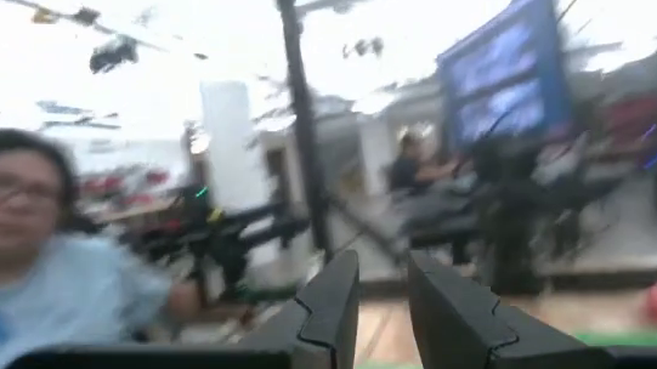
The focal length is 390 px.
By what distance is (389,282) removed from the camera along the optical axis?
0.834m

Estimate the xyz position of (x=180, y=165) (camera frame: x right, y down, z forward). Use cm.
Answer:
(-159.9, -19.9, 433.1)

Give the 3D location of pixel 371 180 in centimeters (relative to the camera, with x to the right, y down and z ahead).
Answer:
(46.5, -4.2, 425.4)

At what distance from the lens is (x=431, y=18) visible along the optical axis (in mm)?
3799

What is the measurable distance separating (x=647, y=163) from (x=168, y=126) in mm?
4666

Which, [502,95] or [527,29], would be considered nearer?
[527,29]

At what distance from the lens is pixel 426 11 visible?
3.796 metres

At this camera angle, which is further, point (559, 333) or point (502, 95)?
point (502, 95)

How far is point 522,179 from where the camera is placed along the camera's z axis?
601 mm

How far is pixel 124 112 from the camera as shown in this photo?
4185 mm

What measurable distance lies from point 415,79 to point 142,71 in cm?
281.0

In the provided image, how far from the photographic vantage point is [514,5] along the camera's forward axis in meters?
1.133

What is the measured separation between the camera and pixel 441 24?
12.414 ft

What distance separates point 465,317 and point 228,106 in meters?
4.029

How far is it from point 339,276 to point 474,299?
0.093 feet

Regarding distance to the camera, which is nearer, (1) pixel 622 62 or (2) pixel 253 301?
(2) pixel 253 301

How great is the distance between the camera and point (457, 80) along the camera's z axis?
1482 mm
